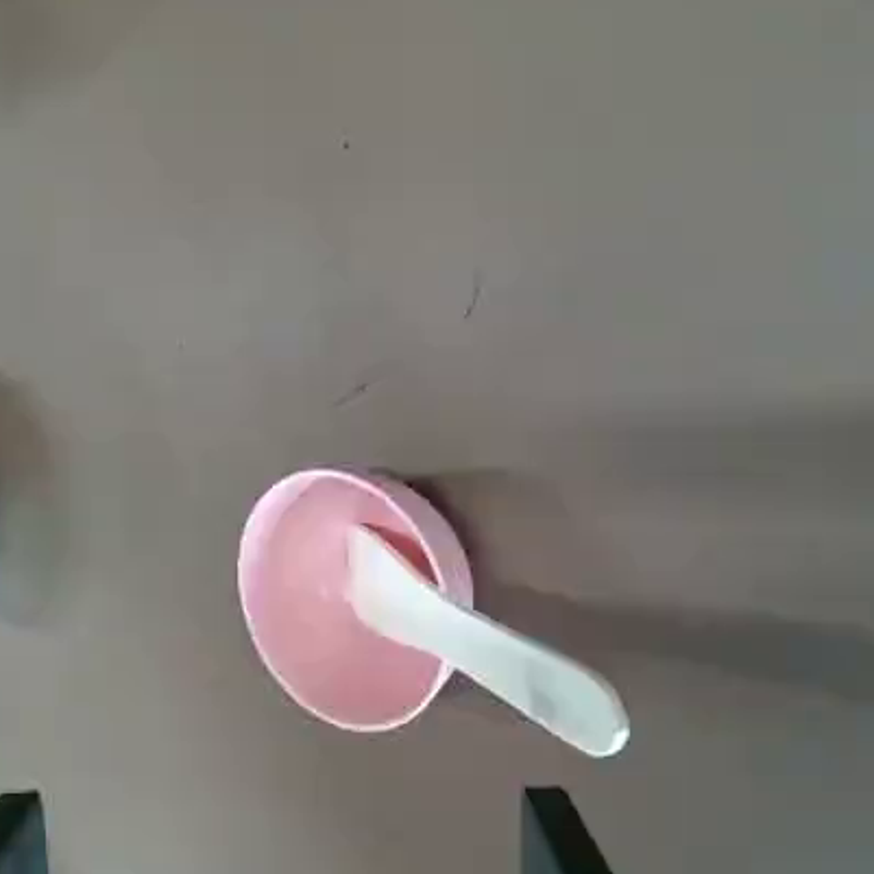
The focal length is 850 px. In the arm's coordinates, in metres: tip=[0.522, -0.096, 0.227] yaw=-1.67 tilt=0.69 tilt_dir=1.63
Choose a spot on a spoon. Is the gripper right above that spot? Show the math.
Spoon: at (567, 698)
Where the gripper would land: (688, 539)
Offset right in the picture ≈ -0.002 m
Offset up in the picture ≈ -0.029 m
Picture right, in the arm's axes = (cos(yaw), sin(yaw)) = (cos(-1.67), sin(-1.67)) = (-0.099, -0.995)
Picture up, in the arm's axes = (-sin(yaw), cos(yaw)) = (0.995, -0.099)
Move = offset right × picture right + offset up × picture up = -0.002 × (-0.099, -0.995) + (-0.029) × (0.995, -0.099) = (-0.029, 0.005) m
Target = tip + move = (0.522, -0.096) + (-0.029, 0.005) = (0.493, -0.091) m
Distance to move = √((-0.029)² + 0.005²) = 0.029 m
Lined up (within 0.02 m)? 0.029 ≥ 0.02, so no
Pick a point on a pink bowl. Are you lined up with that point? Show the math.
Pink bowl: at (365, 683)
Where the gripper would land: (688, 539)
Offset right in the picture ≈ -0.130 m
Offset up in the picture ≈ -0.083 m
Picture right, in the arm's axes = (cos(yaw), sin(yaw)) = (cos(-1.67), sin(-1.67)) = (-0.099, -0.995)
Picture up, in the arm's axes = (-sin(yaw), cos(yaw)) = (0.995, -0.099)
Move = offset right × picture right + offset up × picture up = -0.130 × (-0.099, -0.995) + (-0.083) × (0.995, -0.099) = (-0.070, 0.138) m
Target = tip + move = (0.522, -0.096) + (-0.070, 0.138) = (0.452, 0.042) m
Distance to move = √((-0.070)² + 0.138²) = 0.155 m
Lined up (within 0.02 m)? 0.155 ≥ 0.02, so no
